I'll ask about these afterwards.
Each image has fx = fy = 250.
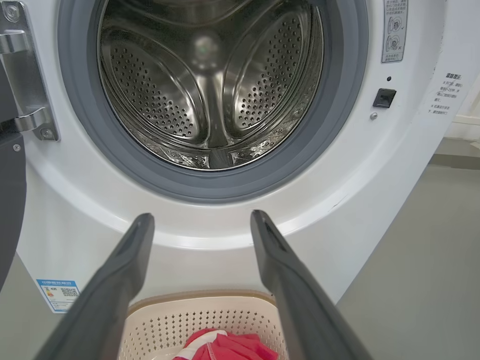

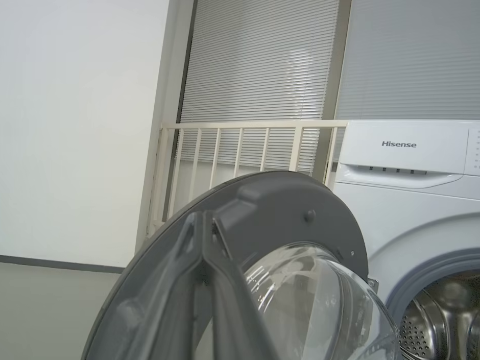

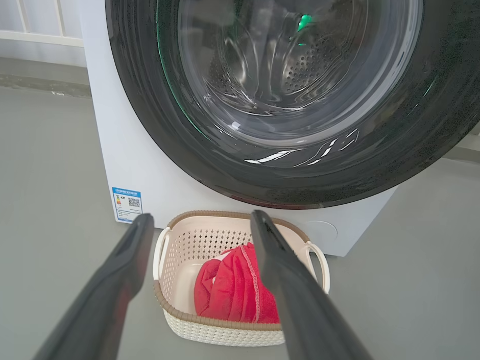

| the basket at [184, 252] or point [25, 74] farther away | Point [25, 74]. |
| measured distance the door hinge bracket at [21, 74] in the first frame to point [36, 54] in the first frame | 0.9 inches. |
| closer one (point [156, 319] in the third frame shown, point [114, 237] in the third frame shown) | Point [156, 319] in the third frame shown. |
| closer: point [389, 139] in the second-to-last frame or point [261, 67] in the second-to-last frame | Point [389, 139] in the second-to-last frame. |
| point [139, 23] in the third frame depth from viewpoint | 11.9 inches. |
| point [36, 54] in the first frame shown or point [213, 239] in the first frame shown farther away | Point [213, 239] in the first frame shown. |
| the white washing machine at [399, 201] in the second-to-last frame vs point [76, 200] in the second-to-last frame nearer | The white washing machine at [399, 201] in the second-to-last frame. |
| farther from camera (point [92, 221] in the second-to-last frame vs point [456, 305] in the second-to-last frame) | Point [92, 221] in the second-to-last frame. |
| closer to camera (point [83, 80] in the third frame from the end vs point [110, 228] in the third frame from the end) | Point [83, 80] in the third frame from the end. |
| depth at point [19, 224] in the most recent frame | 21.1 inches. |
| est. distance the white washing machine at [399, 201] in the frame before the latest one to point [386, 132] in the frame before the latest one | 4.9 inches. |
